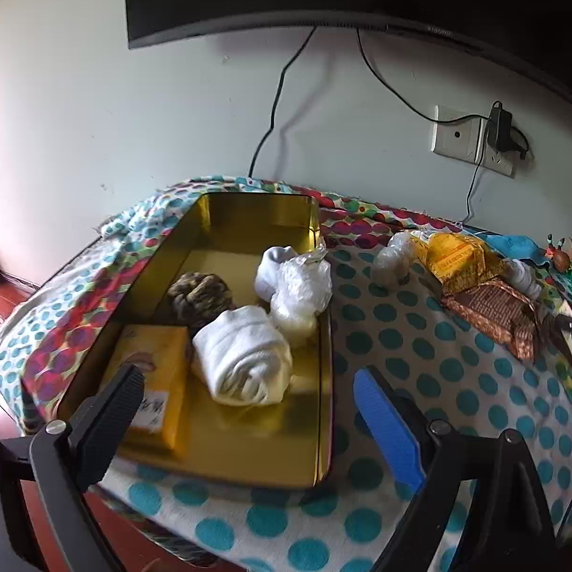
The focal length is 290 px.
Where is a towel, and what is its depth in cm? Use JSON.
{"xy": [243, 363], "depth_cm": 17.0}
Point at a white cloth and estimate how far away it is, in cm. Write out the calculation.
Position in the image: (264, 284)
Opposite edges: (256, 294), (284, 247)
Size in pixels = sqrt((284 - 256)**2 + (294 - 247)**2) = 55 px
Real size ~ 5.0 cm
Depth = focal length * real size / size in pixels = 290 * 5.0 / 55 = 26.4 cm
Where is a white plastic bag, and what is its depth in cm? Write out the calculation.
Position in the image: (301, 297)
Opposite edges: (276, 286), (330, 299)
Size in pixels = sqrt((330 - 276)**2 + (299 - 286)**2) = 56 px
Real size ~ 3.9 cm
Depth = focal length * real size / size in pixels = 290 * 3.9 / 56 = 20.2 cm
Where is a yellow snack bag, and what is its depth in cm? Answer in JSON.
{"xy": [461, 261], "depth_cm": 25.3}
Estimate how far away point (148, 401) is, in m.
0.159
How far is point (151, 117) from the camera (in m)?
0.512
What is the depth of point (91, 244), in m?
0.701
